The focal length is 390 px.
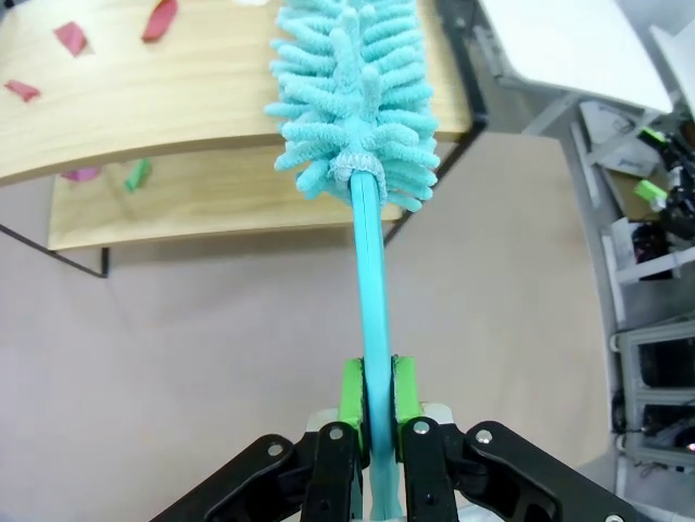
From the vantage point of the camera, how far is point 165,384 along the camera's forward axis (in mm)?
487

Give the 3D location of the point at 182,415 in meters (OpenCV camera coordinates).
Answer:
(-0.232, 0.203, 0.482)

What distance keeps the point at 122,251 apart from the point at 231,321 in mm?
199

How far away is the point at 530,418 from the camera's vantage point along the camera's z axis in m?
0.557

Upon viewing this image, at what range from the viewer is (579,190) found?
182.7 cm

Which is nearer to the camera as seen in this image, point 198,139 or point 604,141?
point 198,139

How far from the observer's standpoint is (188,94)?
212mm

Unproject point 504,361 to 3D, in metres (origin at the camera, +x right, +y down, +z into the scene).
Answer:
(0.236, 0.145, 0.568)

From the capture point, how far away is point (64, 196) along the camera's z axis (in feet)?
1.178

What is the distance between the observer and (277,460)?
0.094 meters

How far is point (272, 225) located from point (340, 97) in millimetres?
266

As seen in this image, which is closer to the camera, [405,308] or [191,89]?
[191,89]

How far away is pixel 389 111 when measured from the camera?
0.463ft

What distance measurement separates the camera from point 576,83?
73.0 centimetres

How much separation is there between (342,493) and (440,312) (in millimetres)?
502

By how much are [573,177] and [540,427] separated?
5.651 feet

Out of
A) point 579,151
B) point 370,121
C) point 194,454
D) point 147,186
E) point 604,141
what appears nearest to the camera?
point 370,121

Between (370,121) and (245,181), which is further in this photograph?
(245,181)

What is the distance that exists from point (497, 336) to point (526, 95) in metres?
1.694

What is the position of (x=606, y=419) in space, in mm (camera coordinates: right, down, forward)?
(467, 278, 580)

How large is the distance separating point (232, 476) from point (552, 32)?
3.486 feet

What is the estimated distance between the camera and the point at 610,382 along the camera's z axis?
5.252 feet

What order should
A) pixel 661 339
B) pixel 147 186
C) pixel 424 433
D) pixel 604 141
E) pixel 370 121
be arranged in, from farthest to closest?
pixel 604 141 → pixel 661 339 → pixel 147 186 → pixel 370 121 → pixel 424 433
